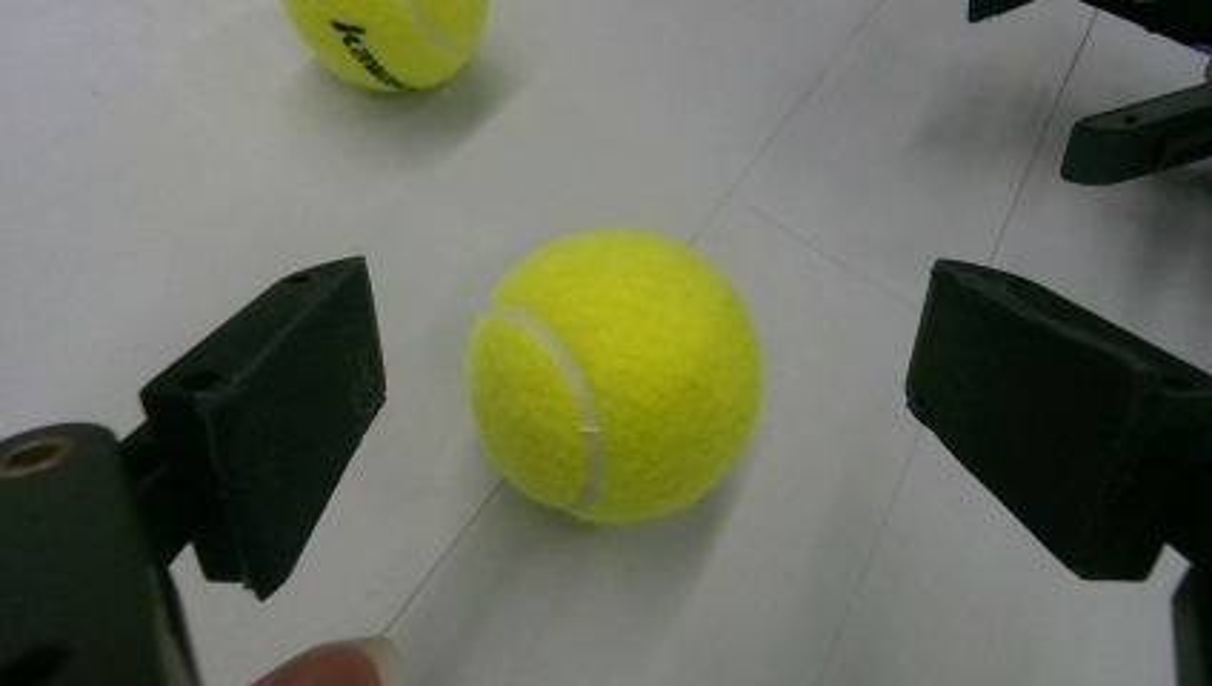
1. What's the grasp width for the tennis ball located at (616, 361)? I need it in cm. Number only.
6.0
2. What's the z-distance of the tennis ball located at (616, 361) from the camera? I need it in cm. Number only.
11.4
